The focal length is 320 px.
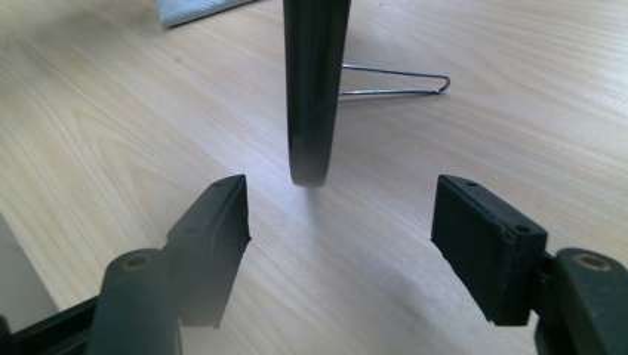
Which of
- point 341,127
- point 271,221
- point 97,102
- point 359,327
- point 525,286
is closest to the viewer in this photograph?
point 525,286

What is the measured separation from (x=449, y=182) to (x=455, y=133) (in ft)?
0.312

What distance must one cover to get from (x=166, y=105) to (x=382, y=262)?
6.96 inches

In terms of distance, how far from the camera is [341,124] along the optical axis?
0.192 m

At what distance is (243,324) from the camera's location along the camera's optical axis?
14.3 cm

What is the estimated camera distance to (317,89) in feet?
0.290

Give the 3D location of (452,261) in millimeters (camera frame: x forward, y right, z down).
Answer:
(93, 40, 25)

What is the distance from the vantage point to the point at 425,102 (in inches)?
7.52

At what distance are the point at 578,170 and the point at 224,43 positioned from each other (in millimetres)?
241

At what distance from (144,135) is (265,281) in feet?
0.434

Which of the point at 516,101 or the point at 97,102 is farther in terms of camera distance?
the point at 97,102

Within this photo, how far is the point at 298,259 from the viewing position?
15.4cm

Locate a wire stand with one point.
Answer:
[391, 82]

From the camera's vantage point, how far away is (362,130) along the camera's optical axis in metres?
0.187

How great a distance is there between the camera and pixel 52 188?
20.0 centimetres

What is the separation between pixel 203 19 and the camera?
27.0 cm

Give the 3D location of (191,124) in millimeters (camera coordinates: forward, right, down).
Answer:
(209, -79, -34)

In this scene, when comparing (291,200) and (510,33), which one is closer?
(291,200)
